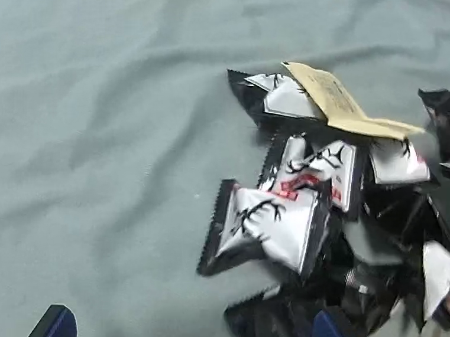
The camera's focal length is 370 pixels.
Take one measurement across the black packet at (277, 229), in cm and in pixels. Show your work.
True size ≈ 6.1 cm
Opposite edges: (210, 225), (328, 232)
Apparent size = √((328 − 210)² + (232 − 225)²) = 118 px
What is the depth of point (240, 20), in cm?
26.9
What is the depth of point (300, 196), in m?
0.18
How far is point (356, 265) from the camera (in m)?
0.17
